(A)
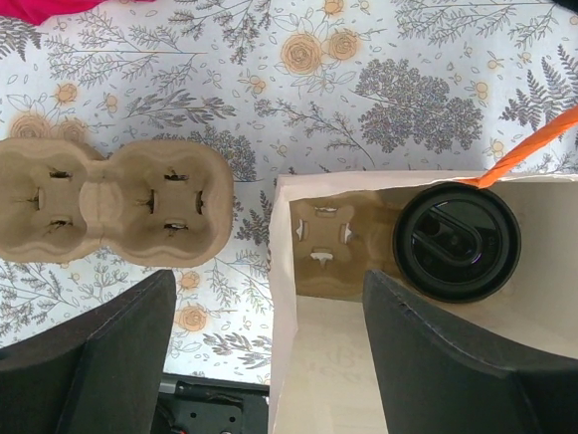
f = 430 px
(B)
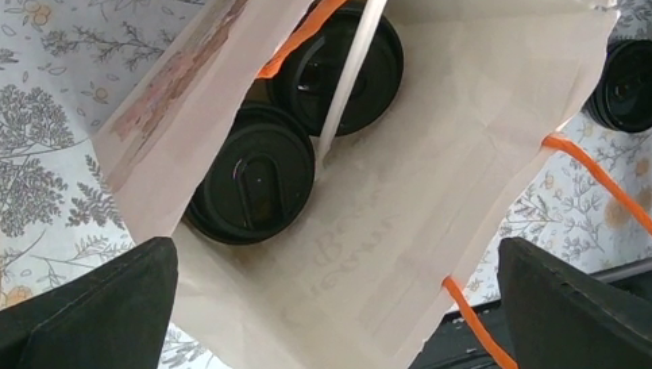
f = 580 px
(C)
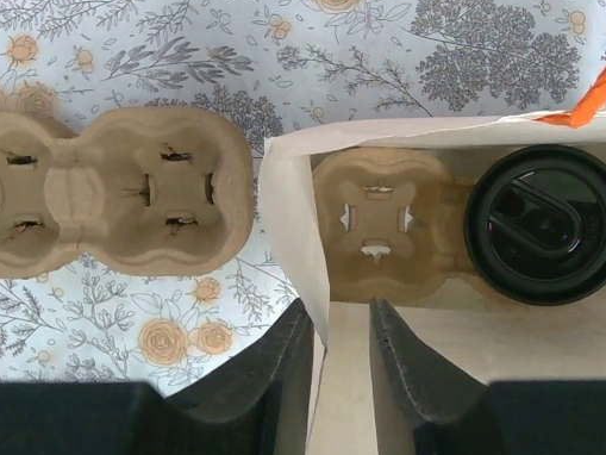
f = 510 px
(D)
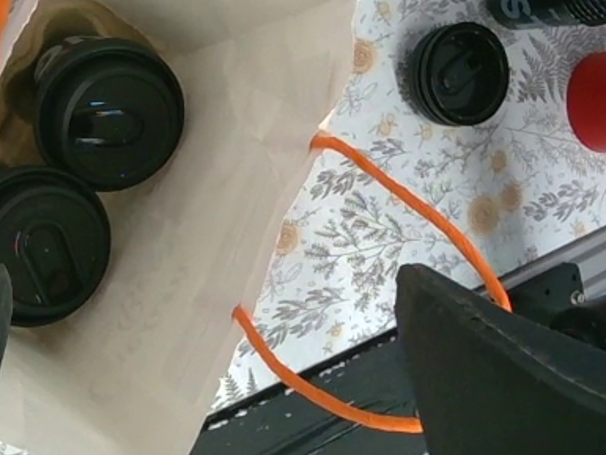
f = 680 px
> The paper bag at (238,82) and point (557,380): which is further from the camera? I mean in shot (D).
I'd go with the paper bag at (238,82).
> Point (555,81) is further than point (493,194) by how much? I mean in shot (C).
Depth difference is 3.0 inches.
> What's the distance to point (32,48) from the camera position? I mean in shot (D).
I'd estimate 16.2 inches.
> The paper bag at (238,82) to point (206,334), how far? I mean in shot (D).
Around 5.6 inches.
